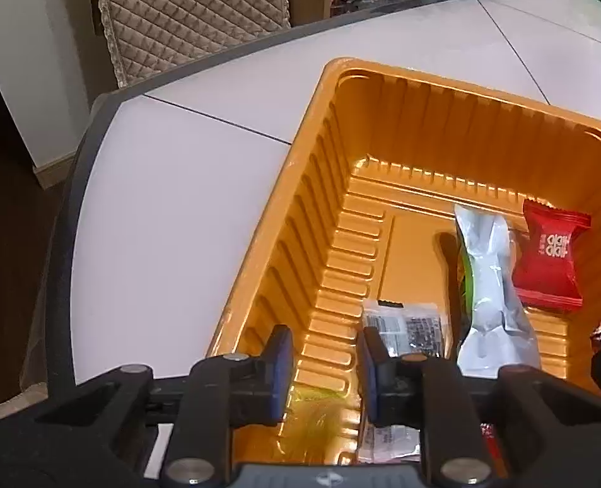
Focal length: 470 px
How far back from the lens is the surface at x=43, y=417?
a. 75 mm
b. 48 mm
a. 75 mm
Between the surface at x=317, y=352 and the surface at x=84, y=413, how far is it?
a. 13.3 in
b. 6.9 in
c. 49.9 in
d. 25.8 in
b. 6.9 in
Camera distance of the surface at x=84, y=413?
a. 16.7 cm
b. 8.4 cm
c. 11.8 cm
b. 8.4 cm
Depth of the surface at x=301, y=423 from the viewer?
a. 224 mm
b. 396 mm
a. 224 mm
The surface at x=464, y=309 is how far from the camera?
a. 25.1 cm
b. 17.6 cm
a. 25.1 cm
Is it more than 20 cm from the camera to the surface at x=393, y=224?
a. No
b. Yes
b. Yes
